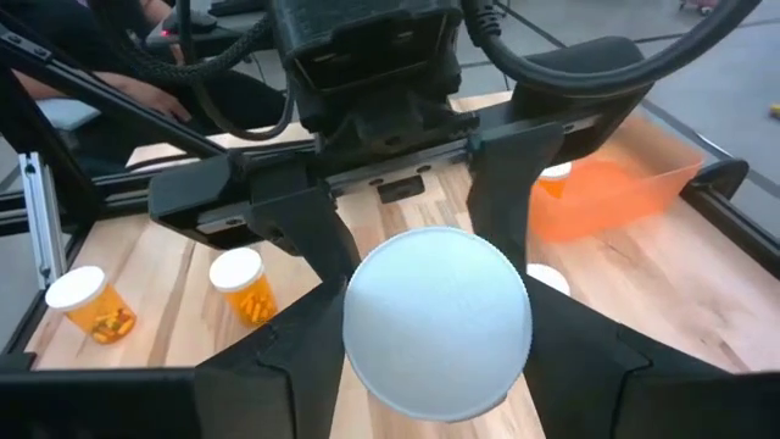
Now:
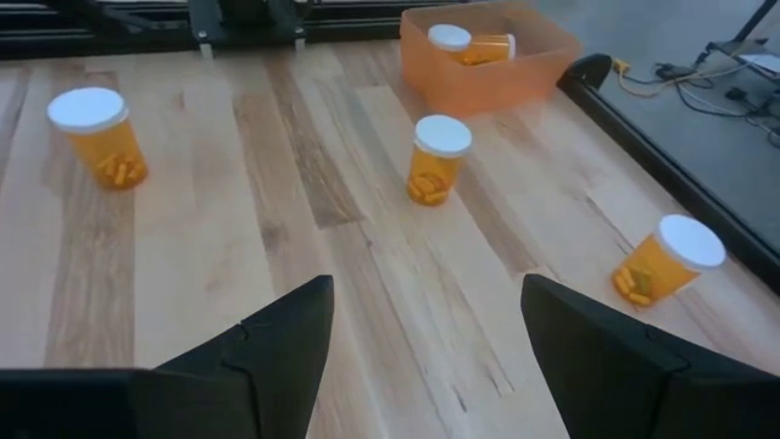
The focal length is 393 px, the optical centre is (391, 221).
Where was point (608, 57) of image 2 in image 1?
[743, 163]
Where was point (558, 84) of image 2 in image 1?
[680, 194]
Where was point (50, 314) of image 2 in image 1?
out of view
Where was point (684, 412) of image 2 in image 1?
on the gripper
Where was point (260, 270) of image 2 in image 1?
[363, 415]
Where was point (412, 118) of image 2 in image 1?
hidden
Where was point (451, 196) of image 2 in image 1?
hidden
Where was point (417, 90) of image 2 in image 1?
hidden
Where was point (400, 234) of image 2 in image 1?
hidden
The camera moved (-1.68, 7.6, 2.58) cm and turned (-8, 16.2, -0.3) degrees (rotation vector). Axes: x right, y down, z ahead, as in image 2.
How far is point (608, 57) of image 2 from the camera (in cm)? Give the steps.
In image 1: (743, 163)
Lens distortion: small
Corrected for the turn = (743, 163) rotated by (8, -16.2, 0.3) degrees = (586, 122)
Shift in y = 122 - 57 = 65 px
Pixels from centre = 122 - 221 = -99 px
Depth = (focal length * move down - pixels from centre * move ahead) / shift = (393 * 7.6 - (-99) * 2.58) / 65 = (2986.8 - (-255.42)) / 65 = 3242.22 / 65 = 49.9 cm
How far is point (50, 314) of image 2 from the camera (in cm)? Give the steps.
In image 1: out of view, so can't triangulate
Depth ~ 24.6 cm
